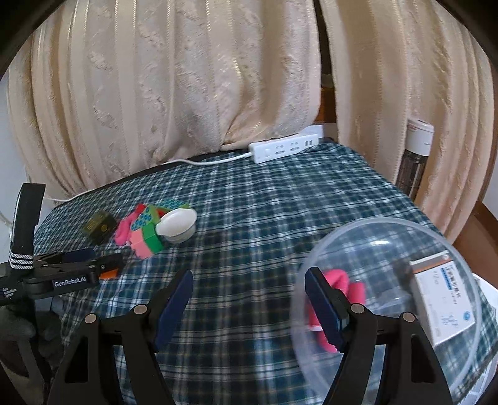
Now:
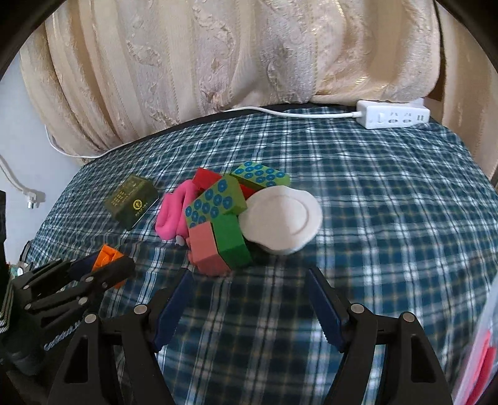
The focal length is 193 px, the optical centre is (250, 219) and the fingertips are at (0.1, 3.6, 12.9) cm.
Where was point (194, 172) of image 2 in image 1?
[138, 208]
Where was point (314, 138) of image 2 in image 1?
[214, 177]
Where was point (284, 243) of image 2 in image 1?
[173, 233]
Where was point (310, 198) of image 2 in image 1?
[192, 212]
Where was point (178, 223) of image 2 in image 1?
[127, 234]
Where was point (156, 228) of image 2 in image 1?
[115, 240]
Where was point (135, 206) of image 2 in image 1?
[102, 229]
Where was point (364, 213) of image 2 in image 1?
[229, 217]
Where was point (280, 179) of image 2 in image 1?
[182, 206]
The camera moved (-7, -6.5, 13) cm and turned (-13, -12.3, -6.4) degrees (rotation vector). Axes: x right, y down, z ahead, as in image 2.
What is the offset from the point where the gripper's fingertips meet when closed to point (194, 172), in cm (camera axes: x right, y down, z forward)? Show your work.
In image 1: (138, 208)
Lens distortion: noticeable, but triangulation still works here
Without the rotation = (138, 208) rotated by (13, 12.3, 6.4) degrees = (189, 156)
Parallax in y = 156 − 172 = -16 px
Pixels from centre = 156 − 219 = -63 px
Depth = (focal length × move down − pixels from centre × move ahead) ÷ parallax = (193 × (-6.5) − (-63) × 13) ÷ (-16) = (-1254.5 − (-819)) ÷ (-16) = -435.5 ÷ (-16) = 27.2 cm
Right of the camera ≈ -8.3 cm
Down from the camera ≈ -7.0 cm
Offset = (right, down, depth) − fingertips = (-8.3, -7.0, 27.2) − (0.1, 3.6, 12.9) = (-8.4, -10.6, 14.3) cm
Is that point where the fingertips would close? no
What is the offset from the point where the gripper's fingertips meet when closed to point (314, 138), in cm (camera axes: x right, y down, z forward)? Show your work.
In image 1: (214, 177)
Lens distortion: too large to triangulate
Depth by eye ≈ 25.2 cm
Right of the camera ≈ 9.4 cm
Down from the camera ≈ -11.9 cm
Offset = (right, down, depth) − fingertips = (9.4, -11.9, 25.2) − (0.1, 3.6, 12.9) = (9.3, -15.5, 12.3) cm
Is that point where the fingertips would close? no
